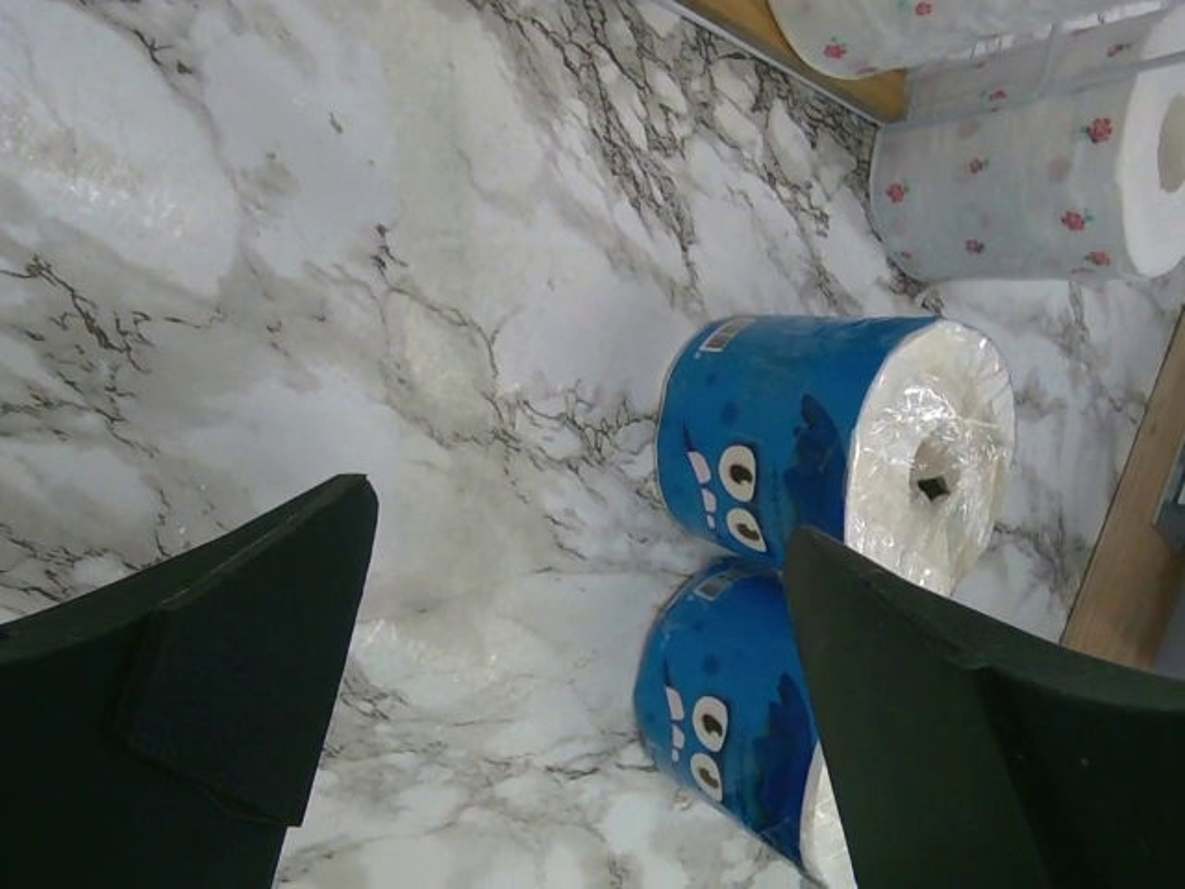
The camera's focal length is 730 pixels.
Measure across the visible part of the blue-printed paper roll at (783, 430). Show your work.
True size: about 13.9 cm
Opposite edges: (662, 412), (1006, 465)
Size in pixels = sqrt((1006 - 662)^2 + (465 - 412)^2) = 348 px
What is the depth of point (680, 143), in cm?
29.7
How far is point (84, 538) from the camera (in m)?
0.20
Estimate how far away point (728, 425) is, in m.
0.28
